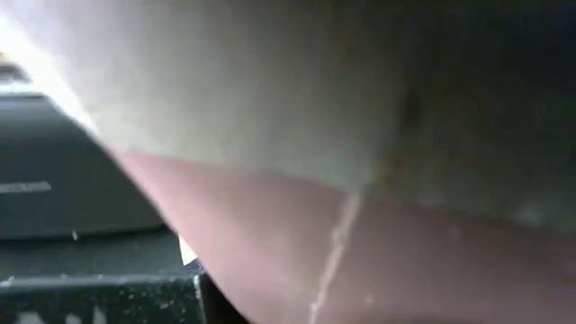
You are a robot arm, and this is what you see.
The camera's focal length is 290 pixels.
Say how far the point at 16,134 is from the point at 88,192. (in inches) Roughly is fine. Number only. 3
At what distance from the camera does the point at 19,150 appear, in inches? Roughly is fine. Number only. 9
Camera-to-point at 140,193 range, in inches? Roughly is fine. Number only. 11
